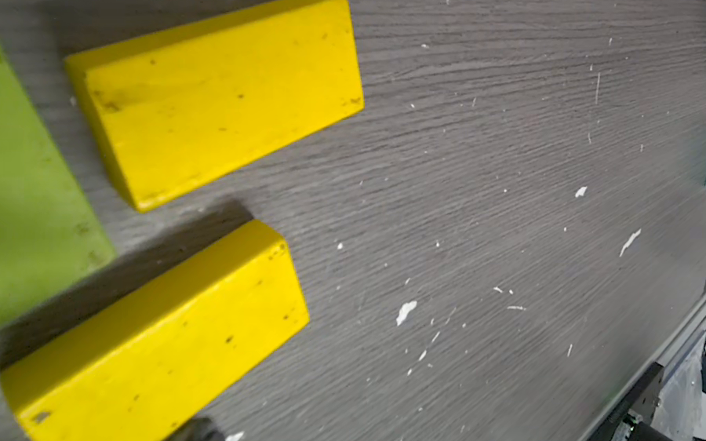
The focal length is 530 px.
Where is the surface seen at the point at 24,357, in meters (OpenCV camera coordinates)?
(-0.068, 0.026, 0.135)

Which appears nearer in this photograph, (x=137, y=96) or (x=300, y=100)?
(x=137, y=96)

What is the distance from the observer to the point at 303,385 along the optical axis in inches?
7.52

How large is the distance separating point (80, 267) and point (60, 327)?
25 millimetres

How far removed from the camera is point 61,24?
0.371 ft

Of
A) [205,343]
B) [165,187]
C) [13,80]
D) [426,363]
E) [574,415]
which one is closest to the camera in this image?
[13,80]

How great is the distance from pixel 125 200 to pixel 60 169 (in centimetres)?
1.7

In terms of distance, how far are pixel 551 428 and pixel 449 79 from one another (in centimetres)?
28.0

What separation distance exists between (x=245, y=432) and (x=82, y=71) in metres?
0.116

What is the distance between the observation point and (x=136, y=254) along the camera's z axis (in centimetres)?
14.1

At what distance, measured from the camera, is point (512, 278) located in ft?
0.861

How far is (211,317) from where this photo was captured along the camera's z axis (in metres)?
0.141

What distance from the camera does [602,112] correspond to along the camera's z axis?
272mm

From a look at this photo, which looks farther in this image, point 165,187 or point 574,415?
point 574,415

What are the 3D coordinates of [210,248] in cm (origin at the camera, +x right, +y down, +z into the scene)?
(-3.5, 0.6, 14.8)

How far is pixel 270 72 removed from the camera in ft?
0.417

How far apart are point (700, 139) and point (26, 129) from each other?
1.576ft

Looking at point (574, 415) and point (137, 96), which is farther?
point (574, 415)

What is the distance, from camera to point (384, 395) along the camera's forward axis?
0.224 metres

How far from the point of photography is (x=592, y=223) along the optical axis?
309 millimetres

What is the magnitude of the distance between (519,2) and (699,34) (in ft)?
0.785

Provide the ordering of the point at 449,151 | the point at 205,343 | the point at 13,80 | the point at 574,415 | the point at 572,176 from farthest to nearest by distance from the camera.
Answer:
1. the point at 574,415
2. the point at 572,176
3. the point at 449,151
4. the point at 205,343
5. the point at 13,80

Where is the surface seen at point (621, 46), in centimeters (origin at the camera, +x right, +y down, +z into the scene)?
(15.0, -9.1, 26.4)
